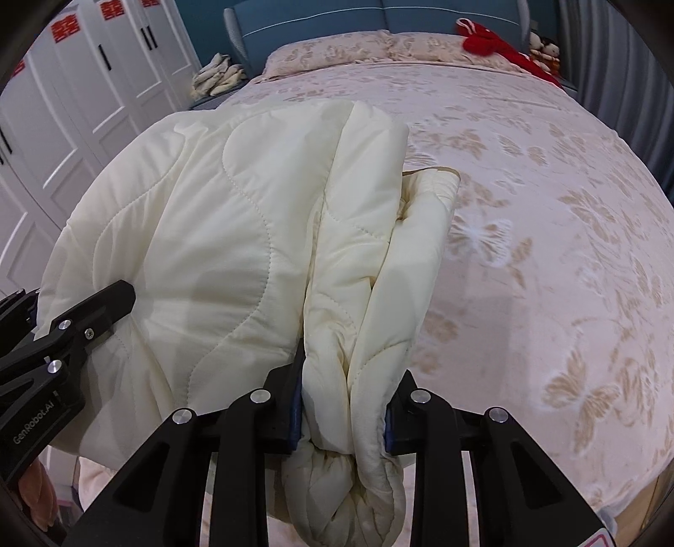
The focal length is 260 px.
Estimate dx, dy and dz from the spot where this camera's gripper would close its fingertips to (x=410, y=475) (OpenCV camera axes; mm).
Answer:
(59, 126, 41)

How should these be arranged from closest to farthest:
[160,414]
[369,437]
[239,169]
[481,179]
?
[369,437] → [160,414] → [239,169] → [481,179]

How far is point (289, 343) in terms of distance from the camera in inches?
4.61

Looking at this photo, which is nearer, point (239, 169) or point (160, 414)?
point (160, 414)

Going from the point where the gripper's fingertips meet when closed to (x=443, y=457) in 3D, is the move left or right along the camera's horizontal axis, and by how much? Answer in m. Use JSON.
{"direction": "right", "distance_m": 0.025}

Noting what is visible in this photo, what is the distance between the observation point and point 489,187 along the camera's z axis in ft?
1.121

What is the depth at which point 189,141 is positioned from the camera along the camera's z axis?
4.78 inches

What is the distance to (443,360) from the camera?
0.752 feet

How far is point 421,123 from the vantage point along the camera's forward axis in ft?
1.570

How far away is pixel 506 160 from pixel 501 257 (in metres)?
0.251

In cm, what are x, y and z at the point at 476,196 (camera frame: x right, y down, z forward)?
(20.4, -12.8, 33.4)

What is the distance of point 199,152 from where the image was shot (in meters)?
0.119

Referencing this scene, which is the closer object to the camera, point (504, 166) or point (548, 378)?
point (548, 378)

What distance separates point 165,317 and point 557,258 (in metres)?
0.407

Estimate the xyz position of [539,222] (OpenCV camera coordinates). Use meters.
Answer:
(0.291, -0.087, 0.290)

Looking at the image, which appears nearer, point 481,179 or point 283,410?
point 283,410

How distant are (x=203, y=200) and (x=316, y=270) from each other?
0.225 feet

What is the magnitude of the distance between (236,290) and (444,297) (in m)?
0.220

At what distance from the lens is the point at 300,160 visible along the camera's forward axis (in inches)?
4.89

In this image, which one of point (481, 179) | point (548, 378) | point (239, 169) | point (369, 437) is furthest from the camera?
point (481, 179)

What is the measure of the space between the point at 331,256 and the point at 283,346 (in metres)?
0.046

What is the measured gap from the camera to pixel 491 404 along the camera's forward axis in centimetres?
19.5

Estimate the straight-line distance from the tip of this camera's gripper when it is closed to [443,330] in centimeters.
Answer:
15.6

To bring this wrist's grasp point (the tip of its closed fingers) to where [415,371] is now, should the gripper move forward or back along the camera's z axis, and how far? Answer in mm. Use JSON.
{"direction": "forward", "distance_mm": 101}

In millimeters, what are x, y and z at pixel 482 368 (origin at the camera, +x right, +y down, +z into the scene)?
(138, 83, 216)

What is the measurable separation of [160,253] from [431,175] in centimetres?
15.6

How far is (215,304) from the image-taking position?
11.1 centimetres
